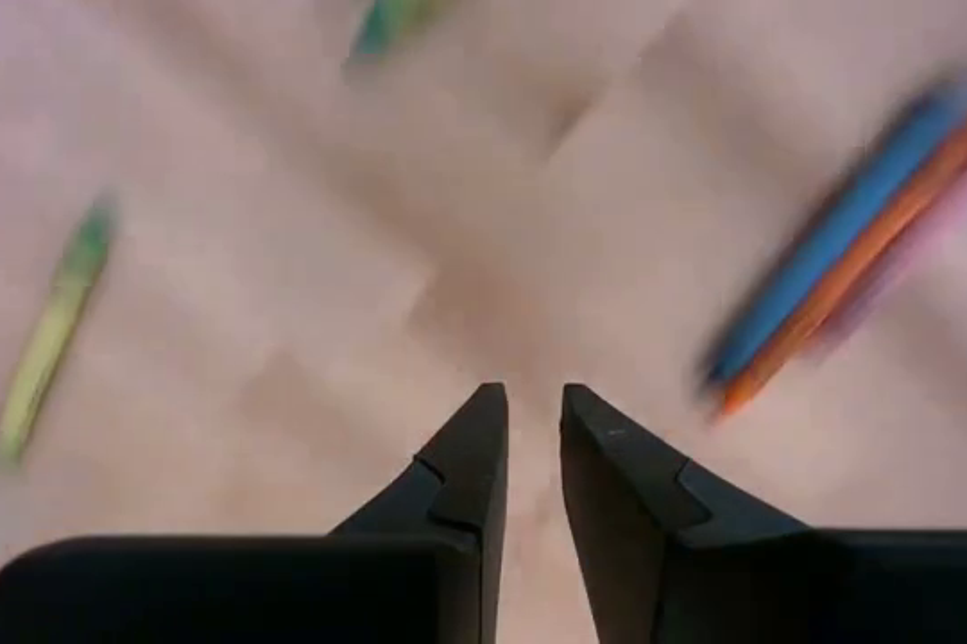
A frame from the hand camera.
Sweeping a vertical line from the image's left edge toward its right, would it reach the blue crayon near (941, 113) before the yellow-green crayon near (81, 265)?
No
Which of the image's two halves, left or right, should you print if you want the yellow-green crayon near (81, 265) out of the print?
Right
Turn this picture through a half turn: is the blue crayon near (941, 113) then on the right or left of it?
Left
